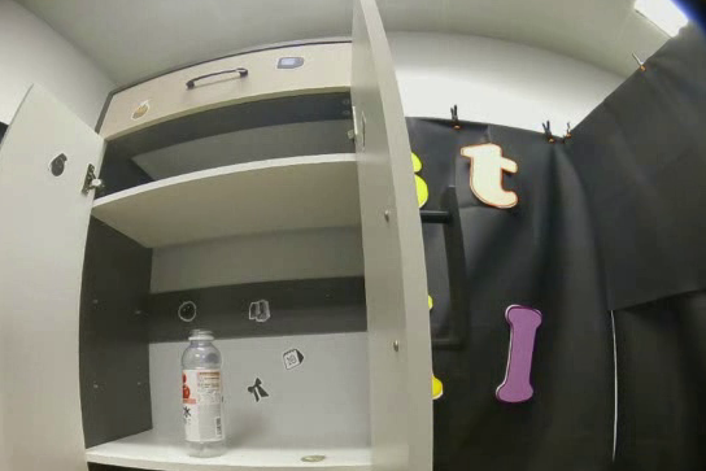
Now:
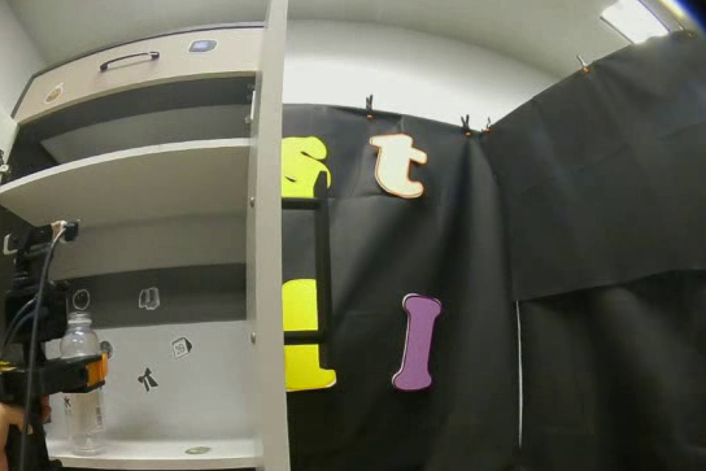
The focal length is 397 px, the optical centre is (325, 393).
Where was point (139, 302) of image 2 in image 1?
[249, 314]
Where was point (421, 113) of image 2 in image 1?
[504, 121]
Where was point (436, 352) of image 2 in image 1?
[537, 363]
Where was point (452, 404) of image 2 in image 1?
[552, 415]
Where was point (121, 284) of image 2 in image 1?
[229, 297]
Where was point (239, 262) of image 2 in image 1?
[348, 275]
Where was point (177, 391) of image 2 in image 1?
[289, 400]
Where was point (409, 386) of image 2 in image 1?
[512, 397]
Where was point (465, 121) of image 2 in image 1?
[546, 127]
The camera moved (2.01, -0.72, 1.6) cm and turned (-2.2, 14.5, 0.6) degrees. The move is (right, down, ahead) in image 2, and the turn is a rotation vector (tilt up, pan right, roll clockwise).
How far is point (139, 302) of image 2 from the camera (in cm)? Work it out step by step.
Match in image 1: (249, 314)
Lens distortion: too large to triangulate
Estimated depth ≈ 68.8 cm
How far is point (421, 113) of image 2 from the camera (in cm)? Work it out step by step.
Match in image 1: (504, 121)
Lens distortion: too large to triangulate
Estimated depth ≈ 90.3 cm
